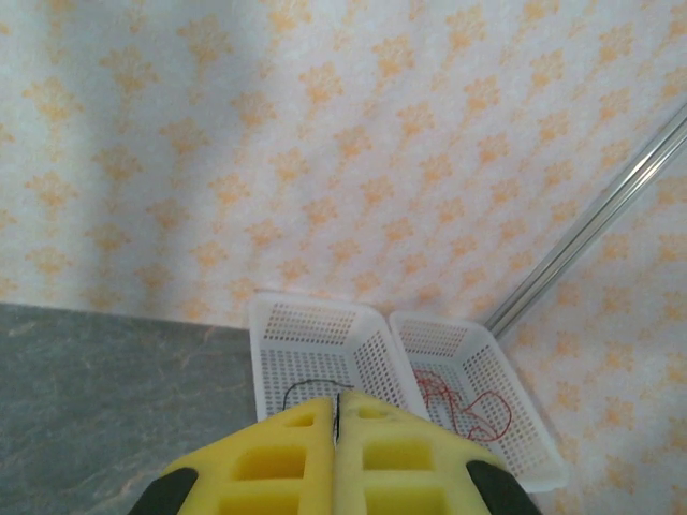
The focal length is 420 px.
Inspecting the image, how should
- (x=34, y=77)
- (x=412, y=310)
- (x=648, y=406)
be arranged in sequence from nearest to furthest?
(x=34, y=77), (x=648, y=406), (x=412, y=310)

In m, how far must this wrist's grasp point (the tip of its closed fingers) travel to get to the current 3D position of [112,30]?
0.507

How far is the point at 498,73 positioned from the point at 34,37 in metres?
0.545

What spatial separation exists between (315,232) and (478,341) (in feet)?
1.563

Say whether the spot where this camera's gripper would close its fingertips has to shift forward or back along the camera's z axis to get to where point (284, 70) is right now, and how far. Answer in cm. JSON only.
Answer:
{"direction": "forward", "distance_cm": 41.3}

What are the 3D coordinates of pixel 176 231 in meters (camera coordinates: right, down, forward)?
(-0.240, -0.041, 0.626)

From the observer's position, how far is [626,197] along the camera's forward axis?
72.1cm

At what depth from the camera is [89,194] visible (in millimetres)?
560

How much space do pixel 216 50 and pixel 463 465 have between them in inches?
20.40

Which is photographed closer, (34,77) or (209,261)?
(34,77)

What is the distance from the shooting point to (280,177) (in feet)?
1.979

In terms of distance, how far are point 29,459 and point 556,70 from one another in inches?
33.20

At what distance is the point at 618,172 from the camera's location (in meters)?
0.722

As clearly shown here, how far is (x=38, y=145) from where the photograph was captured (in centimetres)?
50.5

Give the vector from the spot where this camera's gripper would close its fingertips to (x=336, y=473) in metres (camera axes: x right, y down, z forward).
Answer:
(-0.001, -0.004, -0.033)

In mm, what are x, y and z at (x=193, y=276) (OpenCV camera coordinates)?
(-236, 29, 689)

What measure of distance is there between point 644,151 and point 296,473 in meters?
0.834

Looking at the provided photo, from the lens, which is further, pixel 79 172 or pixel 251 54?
pixel 79 172

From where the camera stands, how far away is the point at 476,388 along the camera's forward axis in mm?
893

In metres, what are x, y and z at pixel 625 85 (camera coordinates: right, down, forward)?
(0.418, -0.253, 0.609)

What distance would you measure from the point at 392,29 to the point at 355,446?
20.92 inches

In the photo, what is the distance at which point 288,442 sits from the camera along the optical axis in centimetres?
7.1

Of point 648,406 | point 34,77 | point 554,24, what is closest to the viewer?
point 34,77

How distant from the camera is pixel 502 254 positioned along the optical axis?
31.87 inches

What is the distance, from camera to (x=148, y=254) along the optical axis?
0.644 m

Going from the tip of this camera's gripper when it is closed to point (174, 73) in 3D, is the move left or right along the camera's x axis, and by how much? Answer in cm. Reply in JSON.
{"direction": "left", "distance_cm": 19.0}

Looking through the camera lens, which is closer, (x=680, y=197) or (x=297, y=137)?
(x=297, y=137)
